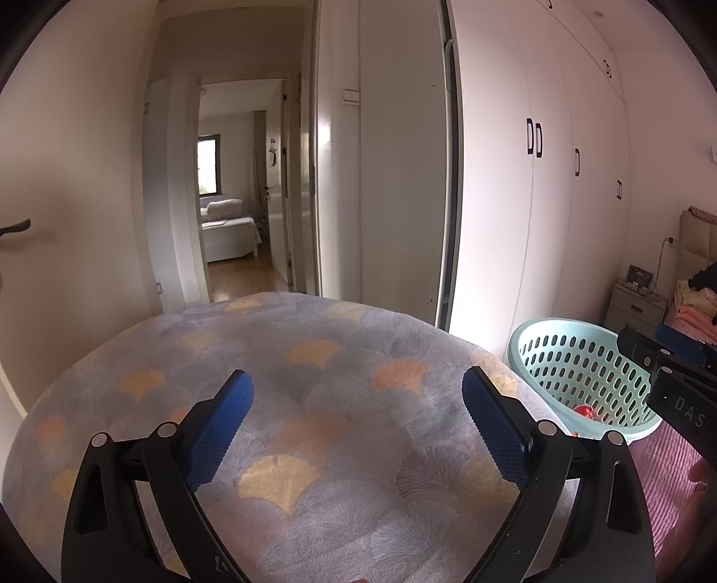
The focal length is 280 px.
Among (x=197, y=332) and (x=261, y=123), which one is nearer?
(x=197, y=332)

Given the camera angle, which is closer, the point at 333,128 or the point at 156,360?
the point at 156,360

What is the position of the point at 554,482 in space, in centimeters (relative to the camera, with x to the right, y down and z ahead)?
(4.8, 4.6, 4.3)

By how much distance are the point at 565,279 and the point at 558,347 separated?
937mm

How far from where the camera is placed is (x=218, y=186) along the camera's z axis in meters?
4.574

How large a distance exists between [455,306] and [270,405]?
640mm

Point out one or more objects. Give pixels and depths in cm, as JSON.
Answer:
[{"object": "open doorway", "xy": [238, 193], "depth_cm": 475.0}, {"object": "basket", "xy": [574, 372], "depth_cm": 38.8}]

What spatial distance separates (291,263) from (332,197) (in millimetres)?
1604

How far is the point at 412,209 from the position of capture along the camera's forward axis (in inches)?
32.41

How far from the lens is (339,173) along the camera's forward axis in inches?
42.77

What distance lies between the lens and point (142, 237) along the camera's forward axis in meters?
0.900

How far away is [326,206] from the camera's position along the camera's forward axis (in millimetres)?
1114

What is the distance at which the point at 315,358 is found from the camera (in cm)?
28.1

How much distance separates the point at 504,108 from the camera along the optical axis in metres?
0.596

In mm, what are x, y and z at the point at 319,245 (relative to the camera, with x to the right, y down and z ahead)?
(-176, -218, 1161)

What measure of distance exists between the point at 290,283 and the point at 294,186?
995mm

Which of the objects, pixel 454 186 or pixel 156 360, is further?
pixel 454 186

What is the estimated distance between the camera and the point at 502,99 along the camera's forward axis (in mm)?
580
